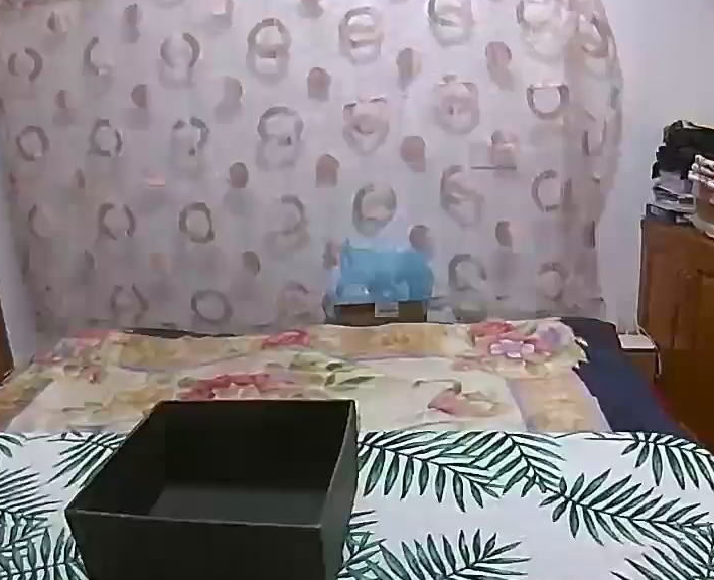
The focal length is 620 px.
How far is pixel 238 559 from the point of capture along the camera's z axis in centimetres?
25.2

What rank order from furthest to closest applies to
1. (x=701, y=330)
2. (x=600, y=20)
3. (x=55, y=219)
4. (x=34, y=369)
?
(x=55, y=219) > (x=600, y=20) > (x=701, y=330) > (x=34, y=369)

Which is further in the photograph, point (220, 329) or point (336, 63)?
point (220, 329)

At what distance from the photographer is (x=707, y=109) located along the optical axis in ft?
6.58

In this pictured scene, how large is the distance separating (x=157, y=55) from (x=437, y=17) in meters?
0.99

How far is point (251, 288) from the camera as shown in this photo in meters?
2.26

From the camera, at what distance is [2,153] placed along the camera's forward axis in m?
2.14

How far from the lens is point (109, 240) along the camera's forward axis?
2.22 m

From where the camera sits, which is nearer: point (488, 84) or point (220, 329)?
point (488, 84)

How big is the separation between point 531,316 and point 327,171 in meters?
0.88

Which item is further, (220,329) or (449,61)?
(220,329)

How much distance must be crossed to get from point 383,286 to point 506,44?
98.3cm

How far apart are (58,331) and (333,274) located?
3.709 feet

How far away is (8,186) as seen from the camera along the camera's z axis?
2.18 metres

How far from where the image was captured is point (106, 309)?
228.1cm

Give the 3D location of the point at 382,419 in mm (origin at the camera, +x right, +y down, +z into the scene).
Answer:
(47, 234, 1115)

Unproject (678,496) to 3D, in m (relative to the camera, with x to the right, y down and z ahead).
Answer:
(0.208, 0.117, 0.341)

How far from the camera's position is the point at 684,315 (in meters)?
1.84

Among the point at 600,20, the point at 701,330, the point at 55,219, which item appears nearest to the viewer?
the point at 701,330

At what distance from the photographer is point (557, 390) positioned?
121.3 cm

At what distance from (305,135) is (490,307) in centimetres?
89.0

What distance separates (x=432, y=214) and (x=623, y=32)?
102.8 cm

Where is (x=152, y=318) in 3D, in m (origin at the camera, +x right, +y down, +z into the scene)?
(-0.775, 0.094, 2.283)
